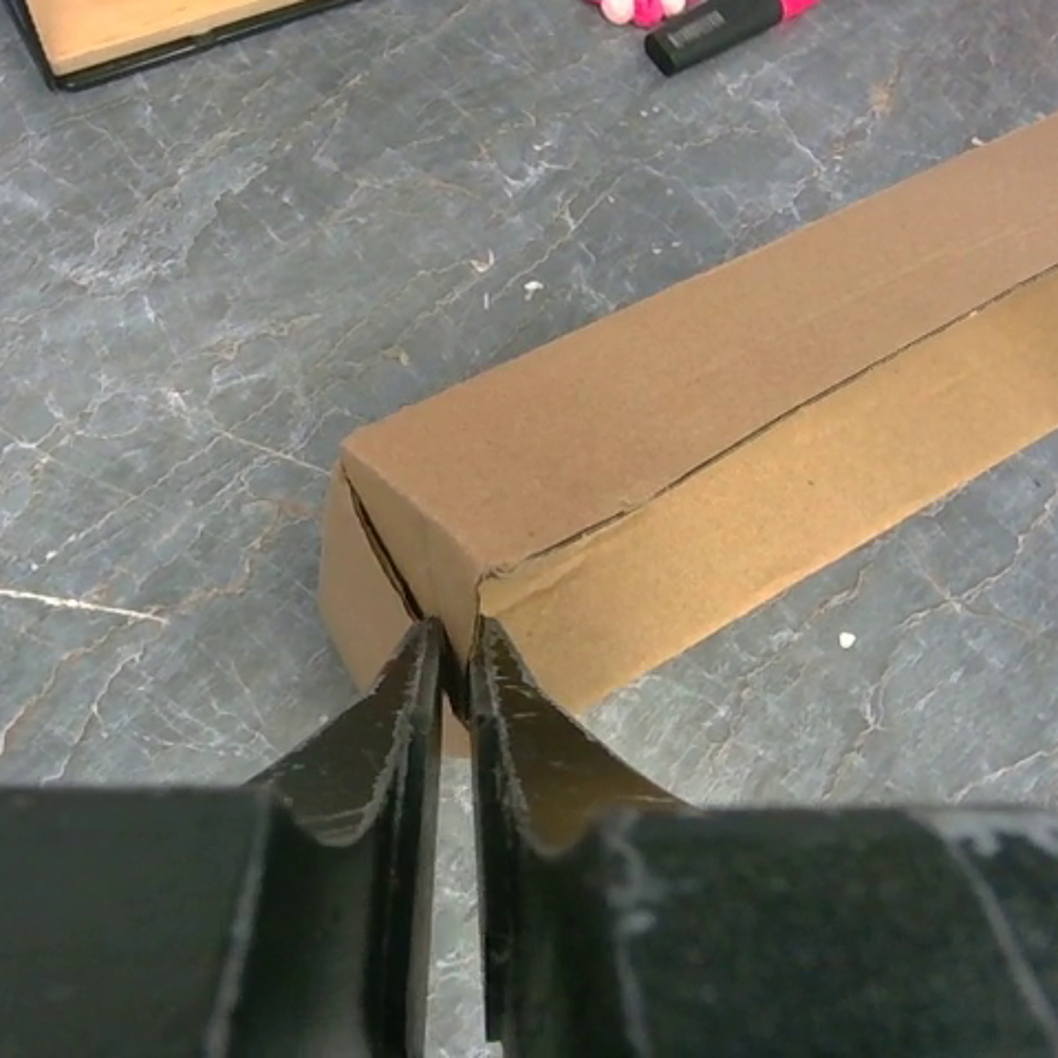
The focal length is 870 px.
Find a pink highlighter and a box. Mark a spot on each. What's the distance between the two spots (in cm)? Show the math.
Pink highlighter: at (713, 34), depth ≈ 42.4 cm
Box: at (611, 494), depth ≈ 15.9 cm
Difference in the image plane ≈ 25.8 cm
Depth difference = 42.4 − 15.9 = 26.5 cm
Straight-line distance = √(difference in the image plane² + depth difference²) = √(25.8² + 26.5²) = 37.0 cm
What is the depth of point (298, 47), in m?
0.399
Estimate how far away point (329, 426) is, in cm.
35.1
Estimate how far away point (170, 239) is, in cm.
36.2
